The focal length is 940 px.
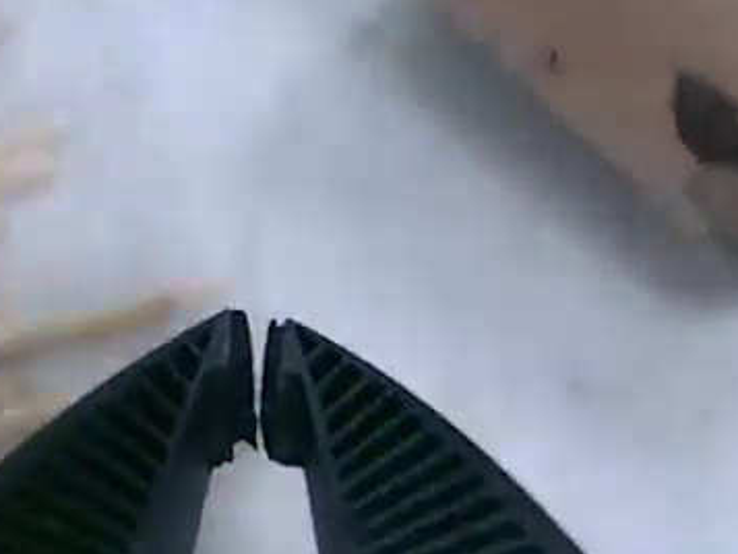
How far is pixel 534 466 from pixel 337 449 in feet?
0.195

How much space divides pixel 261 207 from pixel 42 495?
7.4cm

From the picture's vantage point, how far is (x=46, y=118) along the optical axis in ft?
0.520

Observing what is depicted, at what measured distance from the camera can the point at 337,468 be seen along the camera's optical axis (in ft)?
0.338

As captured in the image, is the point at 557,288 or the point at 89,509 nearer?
the point at 89,509

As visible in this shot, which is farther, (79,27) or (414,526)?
(79,27)

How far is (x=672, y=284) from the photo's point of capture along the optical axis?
0.165 meters

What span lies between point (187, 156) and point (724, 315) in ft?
0.312

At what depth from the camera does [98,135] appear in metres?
0.160

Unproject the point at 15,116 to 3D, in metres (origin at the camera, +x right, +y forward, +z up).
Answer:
(-0.061, 0.158, 0.028)

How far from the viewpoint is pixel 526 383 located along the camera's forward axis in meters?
0.159

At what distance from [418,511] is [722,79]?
0.061m

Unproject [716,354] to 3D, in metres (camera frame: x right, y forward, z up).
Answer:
(0.058, 0.163, -0.013)

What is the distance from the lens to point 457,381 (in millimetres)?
158

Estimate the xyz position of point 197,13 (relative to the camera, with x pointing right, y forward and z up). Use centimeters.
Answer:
(-3.1, 16.6, 4.8)

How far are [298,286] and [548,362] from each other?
0.143 ft

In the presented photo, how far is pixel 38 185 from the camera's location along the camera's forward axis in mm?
157

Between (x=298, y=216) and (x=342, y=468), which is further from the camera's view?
(x=298, y=216)

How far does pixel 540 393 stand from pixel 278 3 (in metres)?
0.082

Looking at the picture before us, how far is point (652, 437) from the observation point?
16.0 cm

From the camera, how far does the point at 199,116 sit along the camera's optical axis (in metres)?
0.162
